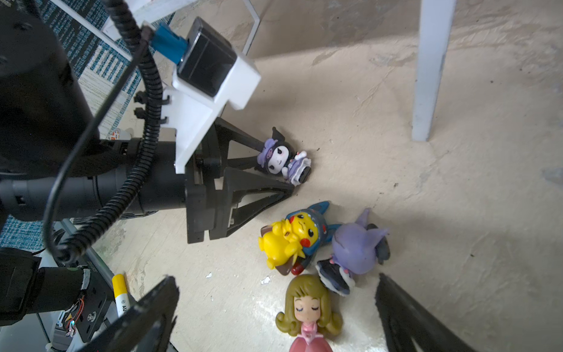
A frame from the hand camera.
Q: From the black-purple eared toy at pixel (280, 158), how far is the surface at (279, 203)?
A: Roughly 4.8 cm in a straight line.
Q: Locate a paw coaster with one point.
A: I don't see the paw coaster anywhere in the frame.
